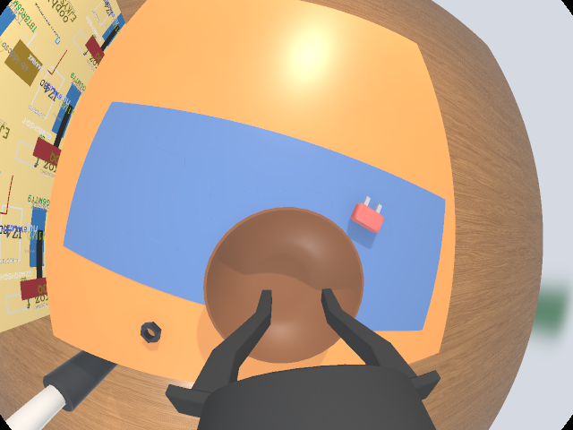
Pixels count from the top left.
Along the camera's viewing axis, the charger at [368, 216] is 278 millimeters out.
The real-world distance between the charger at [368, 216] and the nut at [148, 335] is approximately 343 millimeters.
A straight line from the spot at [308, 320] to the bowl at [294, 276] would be 61 millimeters long.
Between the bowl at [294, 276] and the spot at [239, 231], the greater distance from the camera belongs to the bowl at [294, 276].
